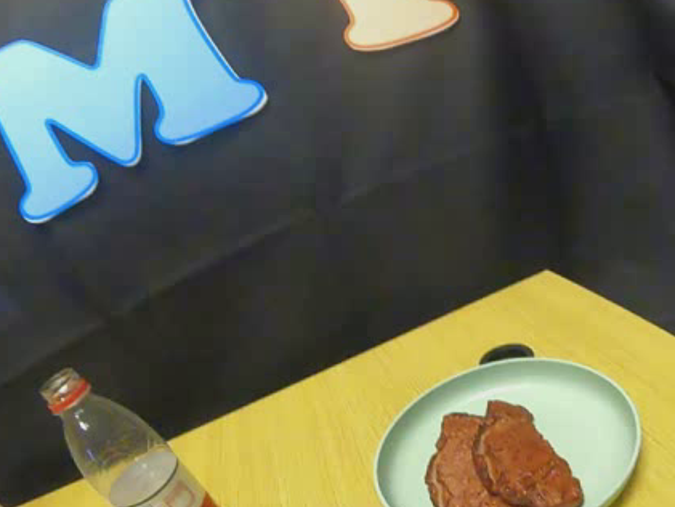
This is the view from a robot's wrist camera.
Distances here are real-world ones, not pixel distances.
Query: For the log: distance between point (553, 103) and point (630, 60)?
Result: It comes to 15.9 centimetres.
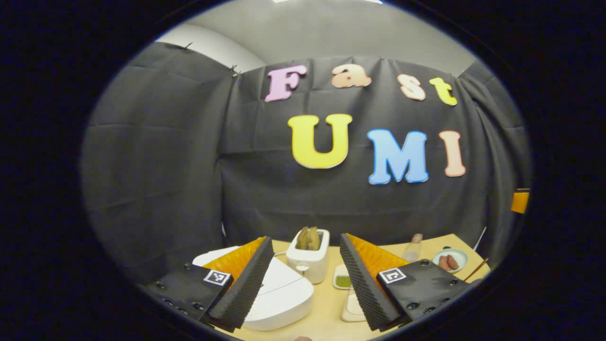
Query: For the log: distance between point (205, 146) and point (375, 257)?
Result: It comes to 107.7 centimetres.
